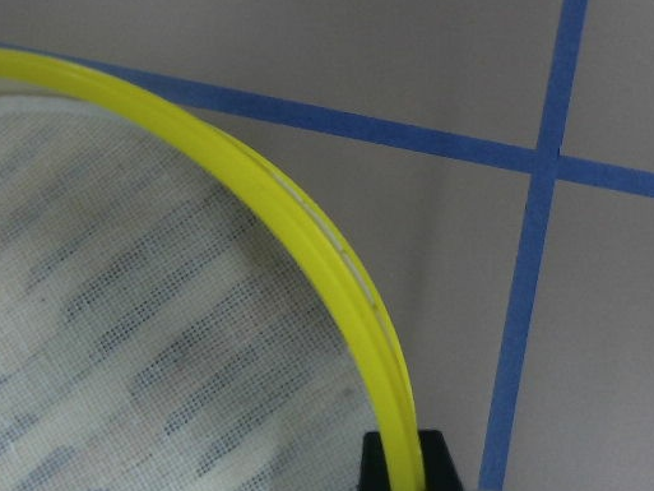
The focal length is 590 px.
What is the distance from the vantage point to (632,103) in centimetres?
23.1

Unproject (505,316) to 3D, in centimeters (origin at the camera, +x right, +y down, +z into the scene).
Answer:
(7.1, 2.8, 23.0)

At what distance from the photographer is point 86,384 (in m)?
0.171

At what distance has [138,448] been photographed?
0.170 meters

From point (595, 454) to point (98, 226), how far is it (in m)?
0.201

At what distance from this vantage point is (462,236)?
0.759 ft

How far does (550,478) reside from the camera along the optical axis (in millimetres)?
229

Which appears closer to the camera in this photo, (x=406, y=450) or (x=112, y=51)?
(x=406, y=450)

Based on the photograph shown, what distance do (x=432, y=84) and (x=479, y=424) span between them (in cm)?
13.6

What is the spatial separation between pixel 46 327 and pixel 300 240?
0.090m

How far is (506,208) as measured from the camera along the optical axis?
0.759 feet

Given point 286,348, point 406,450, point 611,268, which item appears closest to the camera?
point 406,450

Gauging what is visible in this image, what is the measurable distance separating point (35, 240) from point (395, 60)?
145mm

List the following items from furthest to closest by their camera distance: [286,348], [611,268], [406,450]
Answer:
[611,268]
[286,348]
[406,450]

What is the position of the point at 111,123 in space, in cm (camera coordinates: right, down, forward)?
(-5.8, -3.3, 16.3)

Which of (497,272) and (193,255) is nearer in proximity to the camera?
(193,255)

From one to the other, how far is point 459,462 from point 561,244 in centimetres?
9.6

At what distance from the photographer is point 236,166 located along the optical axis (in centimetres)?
12.7

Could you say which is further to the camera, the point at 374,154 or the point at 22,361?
the point at 374,154

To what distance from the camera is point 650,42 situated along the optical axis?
9.10 inches

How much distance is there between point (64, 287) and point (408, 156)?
13.2 cm

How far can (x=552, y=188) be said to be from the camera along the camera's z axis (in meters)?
0.231

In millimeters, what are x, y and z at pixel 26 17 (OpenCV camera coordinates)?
(-118, -89, 237)
